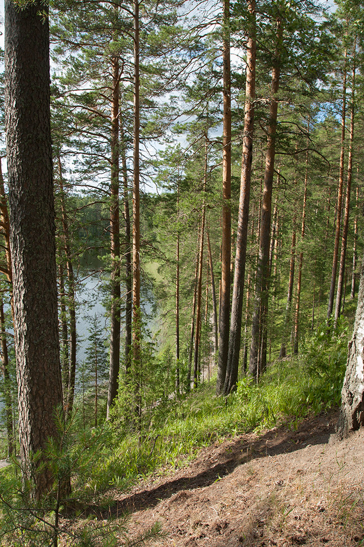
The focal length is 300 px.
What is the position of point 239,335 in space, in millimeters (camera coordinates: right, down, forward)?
(1340, 1463, 6973)

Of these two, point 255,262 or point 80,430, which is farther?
point 255,262

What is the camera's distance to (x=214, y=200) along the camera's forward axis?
7473mm

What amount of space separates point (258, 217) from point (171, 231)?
8132mm

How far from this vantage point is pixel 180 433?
4598 millimetres

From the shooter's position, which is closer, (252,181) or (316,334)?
(316,334)

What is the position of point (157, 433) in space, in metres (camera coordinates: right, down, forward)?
(-0.39, 2.58, 4.78)

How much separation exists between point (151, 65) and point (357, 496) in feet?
30.2

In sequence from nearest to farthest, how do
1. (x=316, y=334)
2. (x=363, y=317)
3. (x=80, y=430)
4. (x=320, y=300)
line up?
(x=80, y=430) < (x=363, y=317) < (x=316, y=334) < (x=320, y=300)

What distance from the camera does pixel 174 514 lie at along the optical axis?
277 centimetres

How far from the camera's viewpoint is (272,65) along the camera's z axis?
22.4ft

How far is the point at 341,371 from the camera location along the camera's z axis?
429 cm

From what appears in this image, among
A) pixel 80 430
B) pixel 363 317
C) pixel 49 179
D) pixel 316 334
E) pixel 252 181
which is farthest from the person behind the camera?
pixel 252 181

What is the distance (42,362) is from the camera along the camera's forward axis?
10.5 ft

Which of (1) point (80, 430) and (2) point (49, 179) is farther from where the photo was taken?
(2) point (49, 179)

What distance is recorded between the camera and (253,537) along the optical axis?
2.09 metres

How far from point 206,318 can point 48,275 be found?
72.3 ft

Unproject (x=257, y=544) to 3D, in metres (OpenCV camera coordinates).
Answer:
(0.52, 1.85, 2.03)

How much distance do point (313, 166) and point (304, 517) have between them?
10461 mm

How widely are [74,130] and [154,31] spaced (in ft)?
10.6

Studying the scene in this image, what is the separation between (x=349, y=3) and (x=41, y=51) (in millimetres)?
7377

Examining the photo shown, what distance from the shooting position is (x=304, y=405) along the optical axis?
13.4ft

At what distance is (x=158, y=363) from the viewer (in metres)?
6.09
